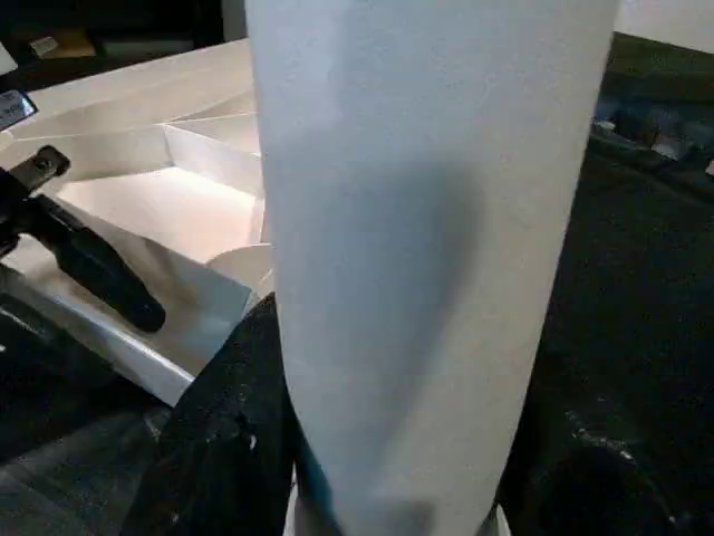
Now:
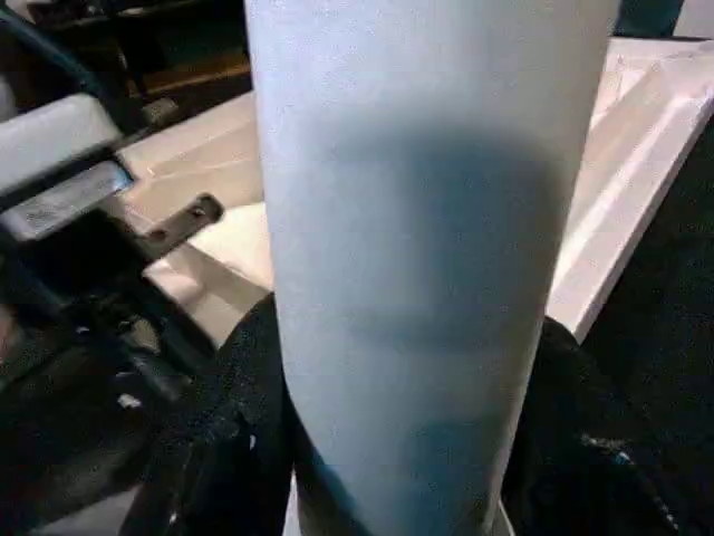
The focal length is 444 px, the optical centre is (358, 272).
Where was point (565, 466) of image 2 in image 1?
on the gripper
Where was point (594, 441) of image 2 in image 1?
on the gripper
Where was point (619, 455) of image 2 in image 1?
on the gripper
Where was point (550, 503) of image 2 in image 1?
on the gripper
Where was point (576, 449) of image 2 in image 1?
on the gripper
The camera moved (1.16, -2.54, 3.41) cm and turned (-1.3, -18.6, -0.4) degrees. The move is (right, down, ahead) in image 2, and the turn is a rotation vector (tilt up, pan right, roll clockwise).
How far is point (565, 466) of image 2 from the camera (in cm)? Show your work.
In image 1: it moves with the camera, so can't triangulate
Depth by eye: about 6.6 cm
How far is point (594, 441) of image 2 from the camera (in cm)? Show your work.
In image 1: it moves with the camera, so can't triangulate
Depth by eye: about 6.3 cm
